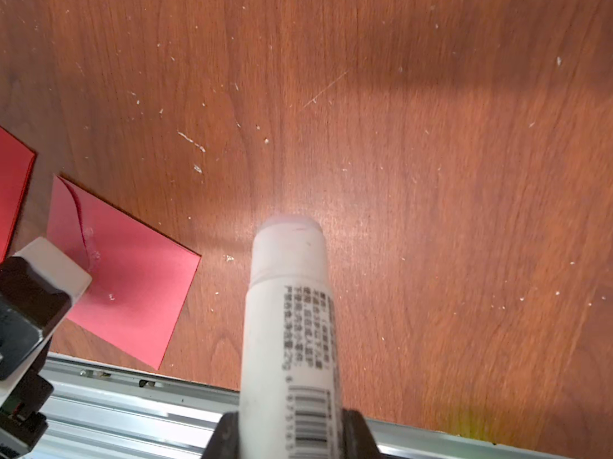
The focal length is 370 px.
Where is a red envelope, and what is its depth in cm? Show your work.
Position in the image: (141, 268)
Edges: (48, 239), (179, 313)
Size in pixels = √((179 - 48)² + (313 - 239)²) = 150 px
Real size ≈ 10.2 cm
Depth = focal length × real size / size in pixels = 370 × 10.2 / 150 = 25.2 cm
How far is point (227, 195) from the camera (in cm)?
21.7
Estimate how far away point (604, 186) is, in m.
0.170
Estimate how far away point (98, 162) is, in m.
0.229
